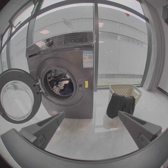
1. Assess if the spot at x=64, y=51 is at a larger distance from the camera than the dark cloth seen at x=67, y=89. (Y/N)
N.
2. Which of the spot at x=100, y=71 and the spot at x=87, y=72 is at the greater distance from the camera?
The spot at x=100, y=71.
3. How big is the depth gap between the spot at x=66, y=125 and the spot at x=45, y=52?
236 mm.
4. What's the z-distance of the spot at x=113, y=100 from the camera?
478 mm.
